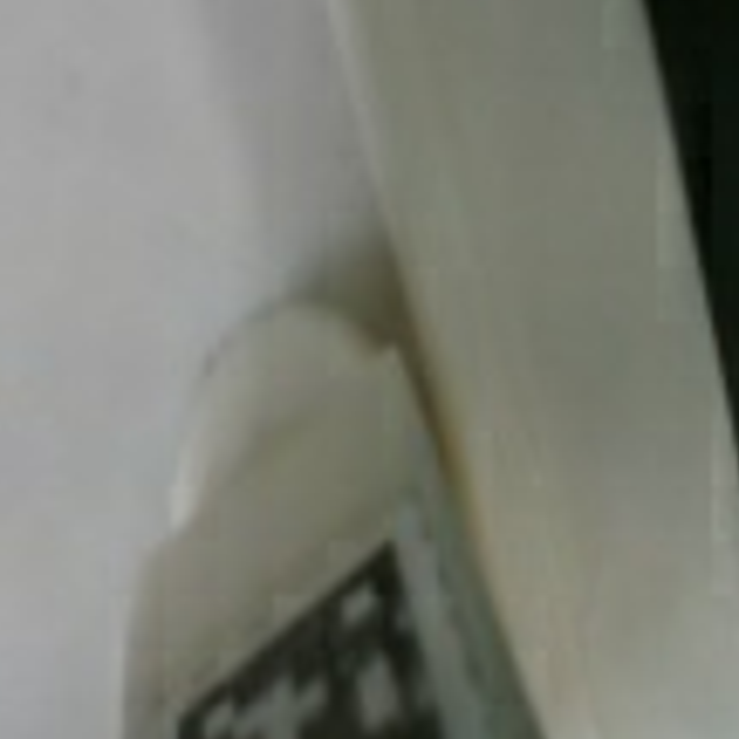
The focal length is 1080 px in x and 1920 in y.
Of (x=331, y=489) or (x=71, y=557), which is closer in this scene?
(x=331, y=489)

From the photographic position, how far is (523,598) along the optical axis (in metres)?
0.122

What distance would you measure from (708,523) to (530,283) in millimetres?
26

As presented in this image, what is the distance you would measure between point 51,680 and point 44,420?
0.065 ft

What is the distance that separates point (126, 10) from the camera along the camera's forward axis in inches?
5.07

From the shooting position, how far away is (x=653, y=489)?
0.123m

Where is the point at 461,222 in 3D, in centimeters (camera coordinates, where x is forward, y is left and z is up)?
(11.4, -1.0, 0.9)

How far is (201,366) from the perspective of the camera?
0.136 metres

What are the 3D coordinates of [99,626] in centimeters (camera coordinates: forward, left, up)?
(13.9, 3.5, -1.9)

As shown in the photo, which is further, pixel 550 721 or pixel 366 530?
pixel 550 721

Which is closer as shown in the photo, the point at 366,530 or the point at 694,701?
the point at 366,530

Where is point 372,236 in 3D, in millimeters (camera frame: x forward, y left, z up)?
(137, 0, 10)

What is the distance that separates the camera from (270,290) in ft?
0.447

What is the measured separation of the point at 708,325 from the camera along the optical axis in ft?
0.396

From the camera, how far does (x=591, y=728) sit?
126 millimetres

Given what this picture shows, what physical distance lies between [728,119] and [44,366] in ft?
0.296

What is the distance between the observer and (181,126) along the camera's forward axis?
5.18 inches

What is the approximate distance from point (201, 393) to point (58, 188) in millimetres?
23

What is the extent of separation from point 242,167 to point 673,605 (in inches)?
2.29

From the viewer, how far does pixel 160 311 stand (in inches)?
5.29

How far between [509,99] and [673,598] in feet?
0.124
